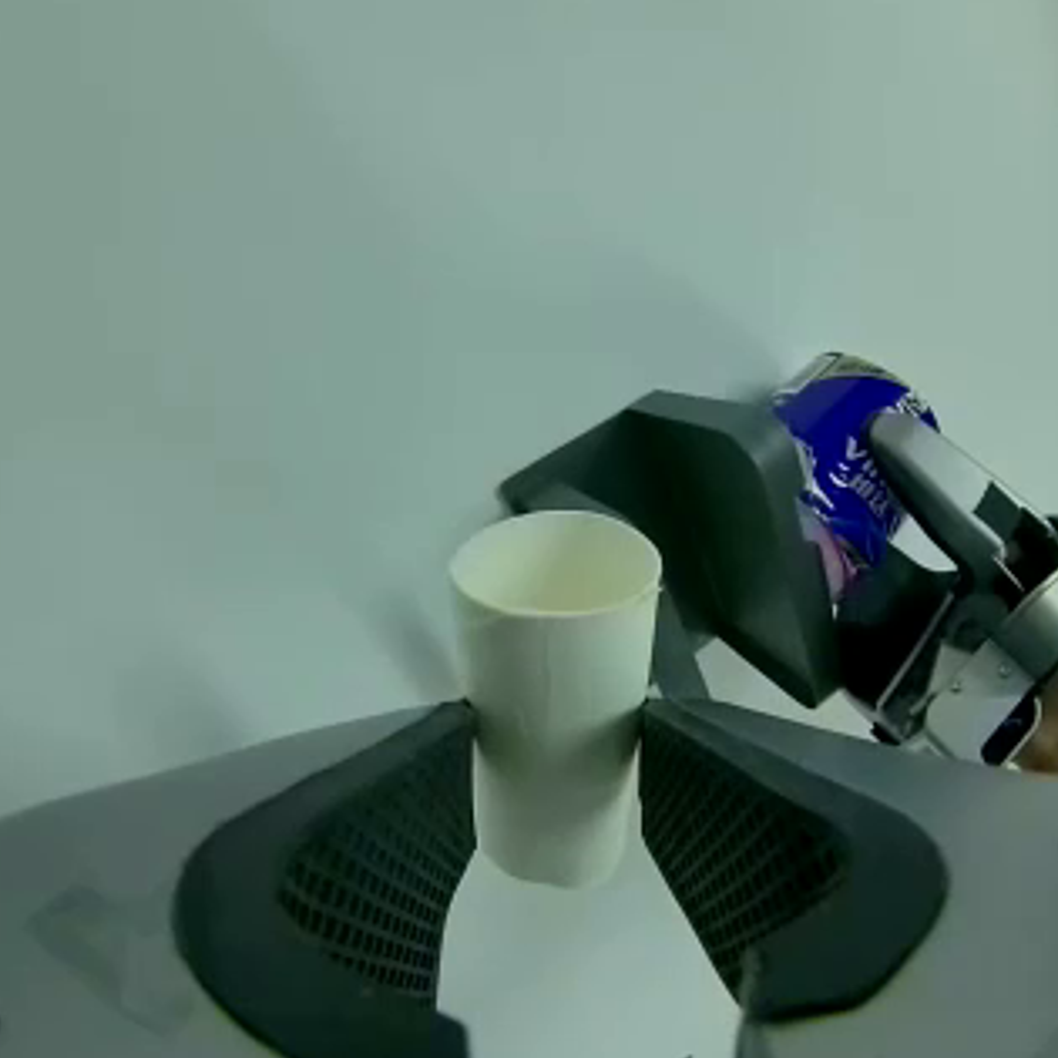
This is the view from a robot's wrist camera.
Can you estimate how wide the old cardboard tube actually is, in centimetres? Return JSON. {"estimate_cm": 3.4}
